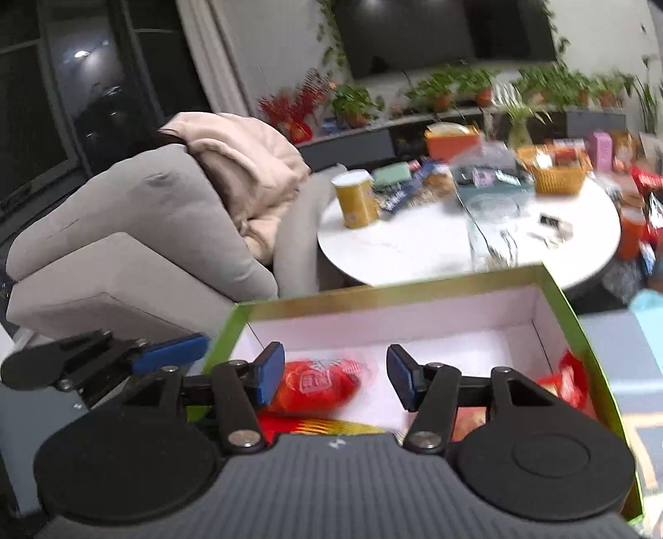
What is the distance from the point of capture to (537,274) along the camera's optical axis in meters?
0.211

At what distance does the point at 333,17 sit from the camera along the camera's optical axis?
1.566 m

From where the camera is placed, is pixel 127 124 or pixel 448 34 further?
pixel 448 34

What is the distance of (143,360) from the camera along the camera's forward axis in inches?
5.84

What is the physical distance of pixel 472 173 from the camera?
0.622 metres

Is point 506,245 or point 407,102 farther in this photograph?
point 407,102

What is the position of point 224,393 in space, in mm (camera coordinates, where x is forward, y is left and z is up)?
(74, 29, -31)

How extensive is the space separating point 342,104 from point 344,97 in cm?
5.7

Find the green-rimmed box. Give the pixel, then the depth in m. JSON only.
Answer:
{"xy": [555, 290], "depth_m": 0.185}

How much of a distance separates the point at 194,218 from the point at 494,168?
0.642 m

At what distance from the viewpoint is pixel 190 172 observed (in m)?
0.325

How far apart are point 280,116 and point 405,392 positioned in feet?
7.410

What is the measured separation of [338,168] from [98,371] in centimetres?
145.7

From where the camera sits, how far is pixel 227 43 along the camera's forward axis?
1.606 m

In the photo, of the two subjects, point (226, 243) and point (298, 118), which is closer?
point (226, 243)

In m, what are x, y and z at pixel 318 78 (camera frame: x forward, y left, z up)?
(1.844, 0.117, 1.379)

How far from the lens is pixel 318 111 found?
1982mm

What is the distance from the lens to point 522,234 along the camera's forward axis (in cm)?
50.9
